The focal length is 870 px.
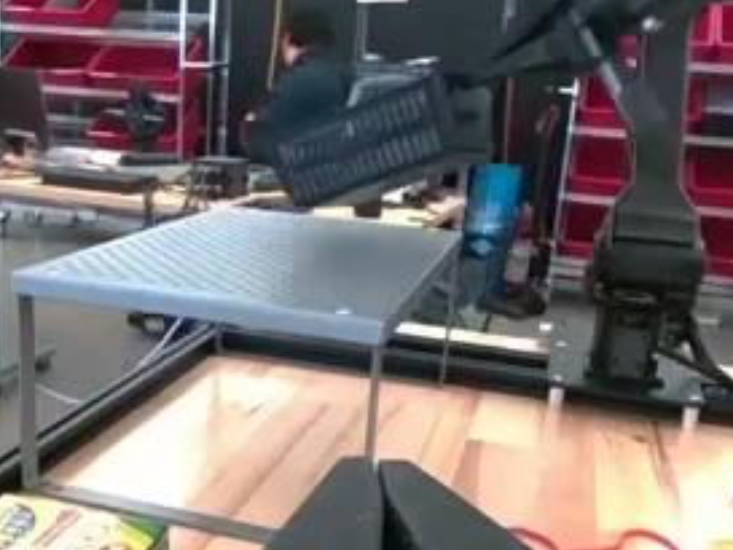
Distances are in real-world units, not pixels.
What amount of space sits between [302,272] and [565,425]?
10.92 inches

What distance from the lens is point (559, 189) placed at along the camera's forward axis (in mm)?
3581

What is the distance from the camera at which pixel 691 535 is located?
535 mm

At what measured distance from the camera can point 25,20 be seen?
4.599 m

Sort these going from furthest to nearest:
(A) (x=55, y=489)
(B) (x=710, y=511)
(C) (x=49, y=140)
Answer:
1. (C) (x=49, y=140)
2. (B) (x=710, y=511)
3. (A) (x=55, y=489)

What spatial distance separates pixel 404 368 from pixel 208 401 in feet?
0.612

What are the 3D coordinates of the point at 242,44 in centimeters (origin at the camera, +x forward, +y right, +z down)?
(443.4, -62.7, -114.6)

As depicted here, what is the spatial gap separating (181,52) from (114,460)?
408.2 cm

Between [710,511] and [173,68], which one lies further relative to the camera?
[173,68]

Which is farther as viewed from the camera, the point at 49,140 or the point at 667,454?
the point at 49,140

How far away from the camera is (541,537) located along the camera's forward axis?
513mm

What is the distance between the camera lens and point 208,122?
449.3 cm

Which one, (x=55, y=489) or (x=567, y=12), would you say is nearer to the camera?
(x=55, y=489)

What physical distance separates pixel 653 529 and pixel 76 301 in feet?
1.214

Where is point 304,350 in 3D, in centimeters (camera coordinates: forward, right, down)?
(79.9, -5.8, 7.0)

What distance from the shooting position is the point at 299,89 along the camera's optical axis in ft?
2.125

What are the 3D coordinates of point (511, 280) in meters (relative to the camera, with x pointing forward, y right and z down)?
(3.430, 0.552, 0.027)

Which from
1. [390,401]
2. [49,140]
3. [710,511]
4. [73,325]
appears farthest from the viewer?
[73,325]

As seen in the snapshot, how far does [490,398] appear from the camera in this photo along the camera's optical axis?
74.4cm

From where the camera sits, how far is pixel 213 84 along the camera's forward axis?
14.660 feet

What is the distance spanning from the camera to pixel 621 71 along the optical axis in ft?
1.880

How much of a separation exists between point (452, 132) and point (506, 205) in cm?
275.1

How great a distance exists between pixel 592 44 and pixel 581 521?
0.300m
